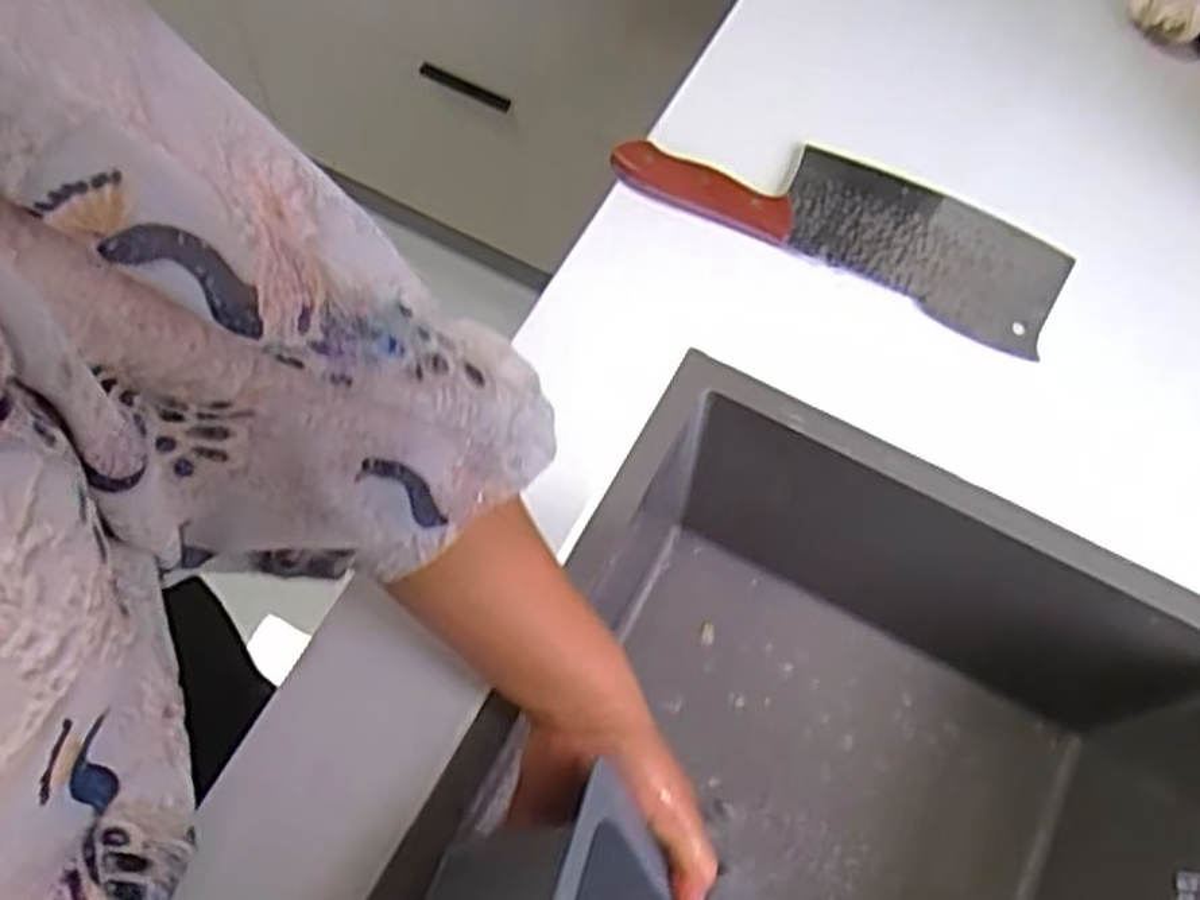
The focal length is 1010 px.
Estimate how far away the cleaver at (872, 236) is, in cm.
68.3
